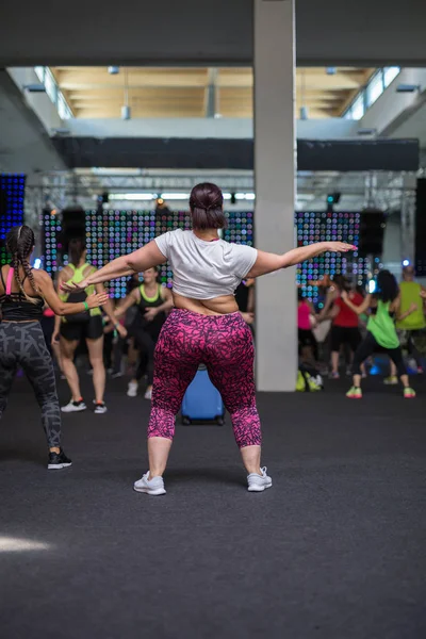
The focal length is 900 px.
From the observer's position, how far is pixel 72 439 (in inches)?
295

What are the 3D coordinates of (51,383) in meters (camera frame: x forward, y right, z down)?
(6.18, -1.10, 0.44)

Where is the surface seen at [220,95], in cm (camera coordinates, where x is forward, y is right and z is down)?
(2105, 19, -522)

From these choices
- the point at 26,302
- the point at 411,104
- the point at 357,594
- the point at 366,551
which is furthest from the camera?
the point at 411,104

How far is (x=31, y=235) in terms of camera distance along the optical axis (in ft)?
20.0

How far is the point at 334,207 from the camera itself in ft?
97.6

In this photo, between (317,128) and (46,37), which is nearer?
(46,37)

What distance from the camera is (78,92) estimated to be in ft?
68.5

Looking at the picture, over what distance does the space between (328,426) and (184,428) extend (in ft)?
4.32

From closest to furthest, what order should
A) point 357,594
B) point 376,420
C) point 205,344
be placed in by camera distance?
point 357,594 → point 205,344 → point 376,420

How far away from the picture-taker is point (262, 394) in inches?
432

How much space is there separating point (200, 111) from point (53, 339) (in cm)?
1453

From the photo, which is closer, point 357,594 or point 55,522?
point 357,594

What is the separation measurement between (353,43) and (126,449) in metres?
7.94

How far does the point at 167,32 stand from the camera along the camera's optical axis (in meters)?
12.5

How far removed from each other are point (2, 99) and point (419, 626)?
46.5 ft

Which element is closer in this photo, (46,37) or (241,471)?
(241,471)

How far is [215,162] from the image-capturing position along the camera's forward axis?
17.0 meters

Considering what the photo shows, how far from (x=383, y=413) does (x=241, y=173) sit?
544 inches

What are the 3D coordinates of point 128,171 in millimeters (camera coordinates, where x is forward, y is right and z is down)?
(25516, -2391, -4166)

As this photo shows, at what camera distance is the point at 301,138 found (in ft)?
59.0

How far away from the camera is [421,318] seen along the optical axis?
40.5 ft

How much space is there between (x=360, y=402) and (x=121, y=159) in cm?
866
